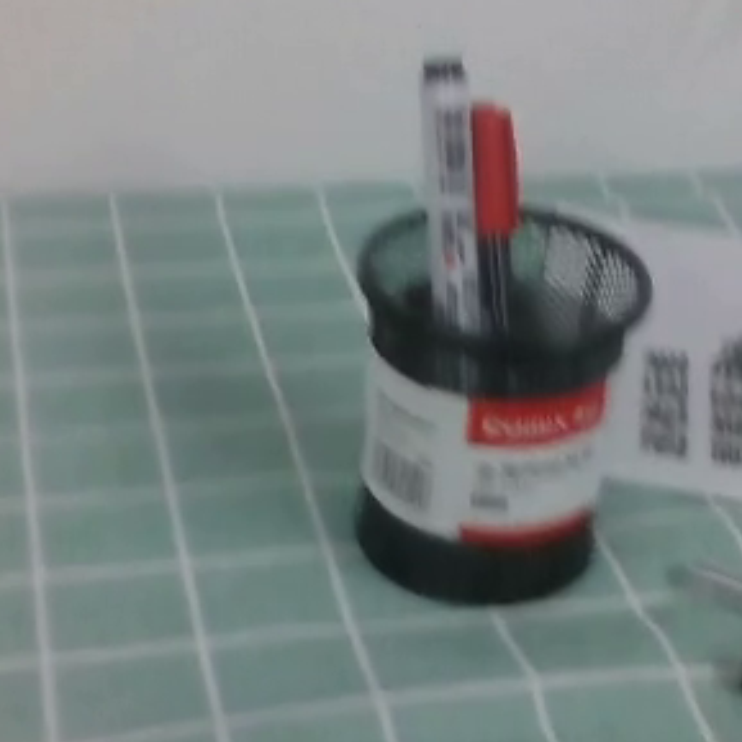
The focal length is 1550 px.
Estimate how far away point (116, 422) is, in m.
0.599
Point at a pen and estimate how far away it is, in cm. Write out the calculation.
Pixel: (491, 121)
Edge pixels: (493, 105), (502, 334)
Size in the image = sqrt((502 - 493)**2 + (334 - 105)**2) = 229 px
Actual size ~ 7.0 cm
Distance = focal length * actual size / size in the image = 1550 * 7.0 / 229 = 47.4 cm
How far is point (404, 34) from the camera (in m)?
0.719
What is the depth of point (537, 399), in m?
0.474
